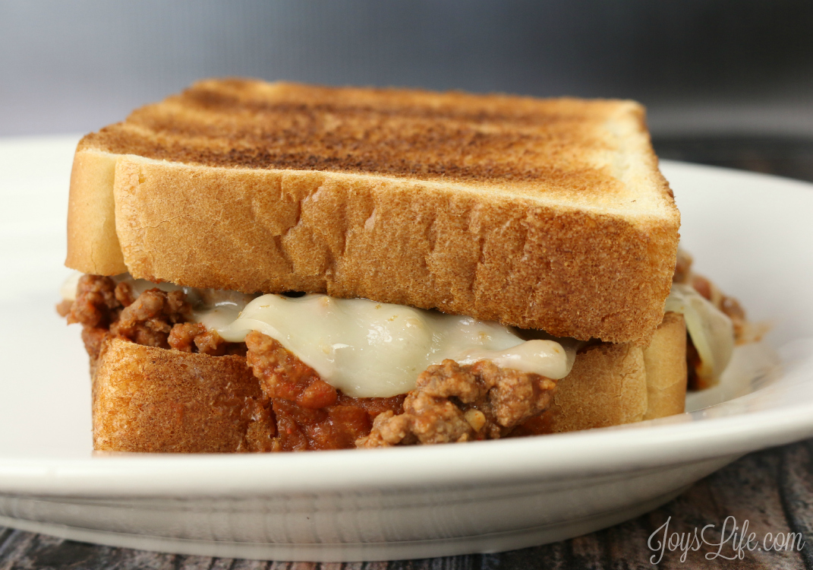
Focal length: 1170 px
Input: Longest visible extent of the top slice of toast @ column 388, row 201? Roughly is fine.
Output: 11cm
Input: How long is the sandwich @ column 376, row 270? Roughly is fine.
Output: 12cm
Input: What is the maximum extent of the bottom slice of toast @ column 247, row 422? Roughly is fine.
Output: 11cm
